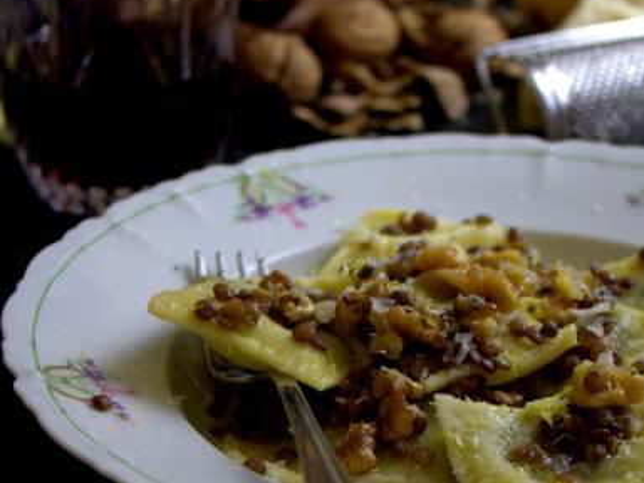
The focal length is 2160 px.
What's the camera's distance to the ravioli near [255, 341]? The camera is 79.8 centimeters from the ravioli near [255, 341].
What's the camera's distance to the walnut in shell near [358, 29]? The camera is 108.0 centimeters from the walnut in shell near [358, 29].
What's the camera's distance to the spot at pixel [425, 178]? The camera is 91.7 centimeters from the spot at pixel [425, 178].
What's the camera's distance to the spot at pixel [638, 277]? The camera is 86.2 centimeters from the spot at pixel [638, 277].
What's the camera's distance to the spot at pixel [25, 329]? The camera is 77.9 centimeters from the spot at pixel [25, 329].
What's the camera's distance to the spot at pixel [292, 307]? The camera is 80.8 centimeters from the spot at pixel [292, 307].
